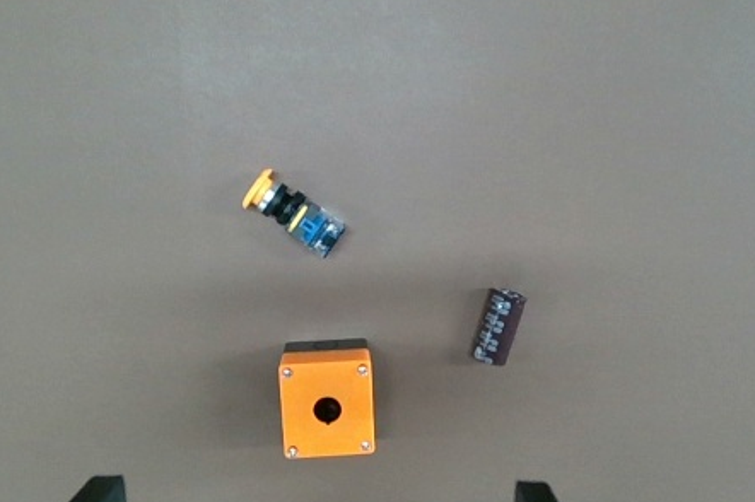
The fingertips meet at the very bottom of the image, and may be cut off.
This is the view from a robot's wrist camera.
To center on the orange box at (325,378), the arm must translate left.
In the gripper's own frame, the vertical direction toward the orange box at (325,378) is down.
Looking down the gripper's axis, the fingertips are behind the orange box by 13.6 in.
